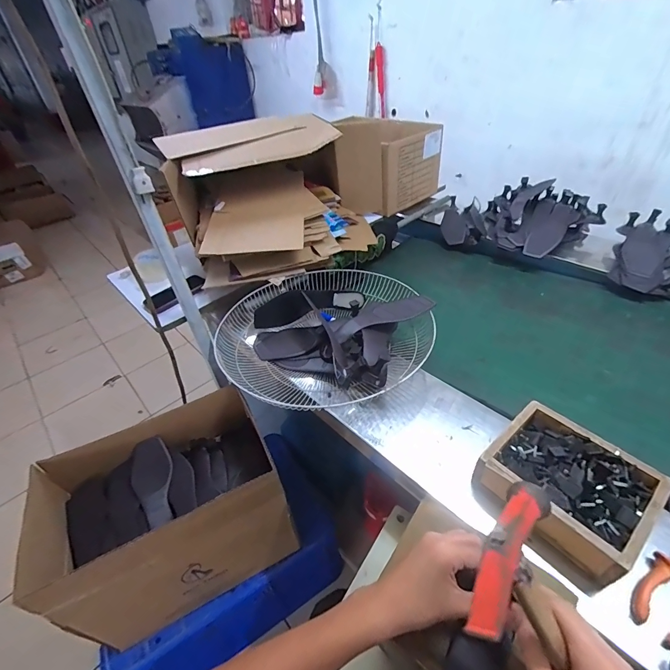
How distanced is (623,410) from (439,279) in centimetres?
52.3

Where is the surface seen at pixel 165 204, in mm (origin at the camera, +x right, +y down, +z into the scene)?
(-1167, -901, 2427)

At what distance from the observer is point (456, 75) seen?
1797mm

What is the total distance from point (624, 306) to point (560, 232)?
0.255 metres

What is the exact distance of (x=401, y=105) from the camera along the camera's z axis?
2033 mm

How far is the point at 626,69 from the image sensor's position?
1.372m

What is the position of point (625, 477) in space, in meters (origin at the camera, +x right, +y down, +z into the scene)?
(0.367, 0.180, 0.445)

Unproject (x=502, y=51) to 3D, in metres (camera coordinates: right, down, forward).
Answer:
(0.777, -1.311, 1.629)

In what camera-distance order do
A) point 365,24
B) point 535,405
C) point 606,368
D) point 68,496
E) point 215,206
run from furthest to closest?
point 365,24 > point 215,206 > point 68,496 > point 606,368 > point 535,405

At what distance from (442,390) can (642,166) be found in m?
1.531

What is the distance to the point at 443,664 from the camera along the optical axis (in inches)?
13.66

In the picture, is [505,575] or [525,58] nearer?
[505,575]

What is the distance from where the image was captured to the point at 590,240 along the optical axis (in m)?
1.474

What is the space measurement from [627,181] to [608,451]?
155.0 centimetres

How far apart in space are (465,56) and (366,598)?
2.236m

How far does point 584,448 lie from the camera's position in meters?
0.477

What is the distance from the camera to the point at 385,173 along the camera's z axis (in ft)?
3.654

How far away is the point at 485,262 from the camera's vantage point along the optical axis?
42.50 inches

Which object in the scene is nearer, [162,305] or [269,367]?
[269,367]

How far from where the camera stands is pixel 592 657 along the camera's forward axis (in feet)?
0.863

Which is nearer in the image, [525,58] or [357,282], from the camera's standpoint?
[357,282]

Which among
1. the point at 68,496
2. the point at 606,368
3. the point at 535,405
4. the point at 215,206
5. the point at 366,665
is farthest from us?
the point at 215,206

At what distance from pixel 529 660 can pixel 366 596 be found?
145mm
